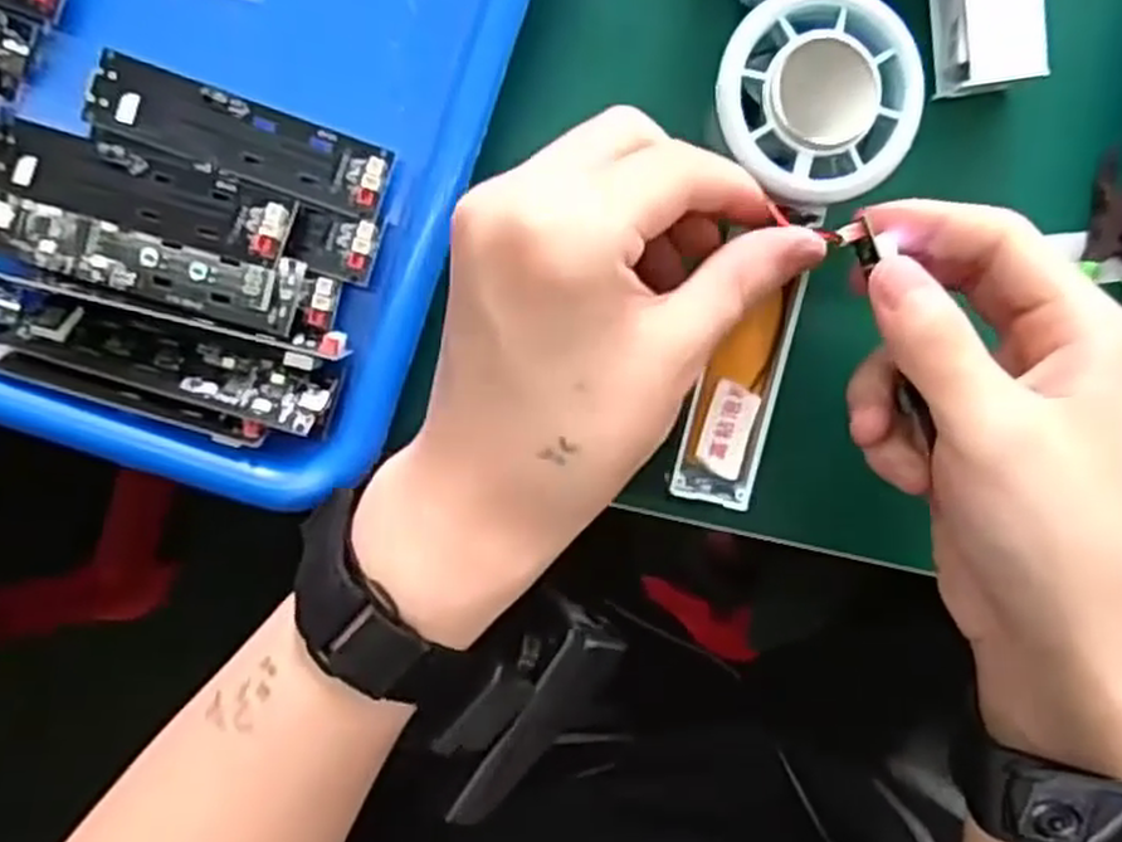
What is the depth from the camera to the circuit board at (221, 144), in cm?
28.1
